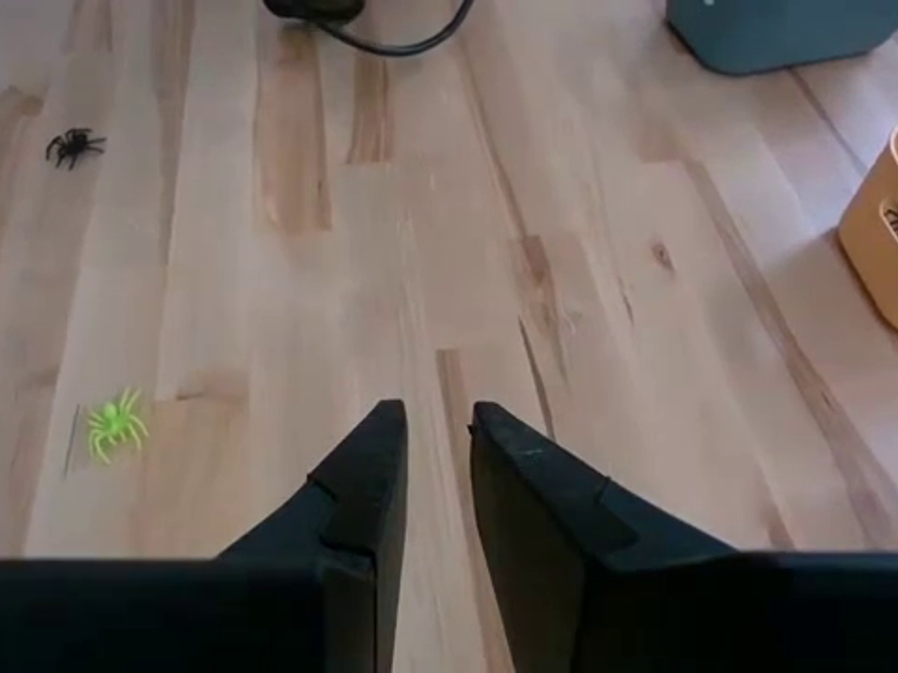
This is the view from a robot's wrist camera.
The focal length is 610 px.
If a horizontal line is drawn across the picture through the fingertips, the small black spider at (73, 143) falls above it.
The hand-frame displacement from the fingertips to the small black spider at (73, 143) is 202 mm to the left, 35 mm up and 285 mm forward.
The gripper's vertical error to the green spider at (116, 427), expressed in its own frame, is 78 mm down.
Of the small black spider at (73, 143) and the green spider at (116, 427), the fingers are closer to the green spider.
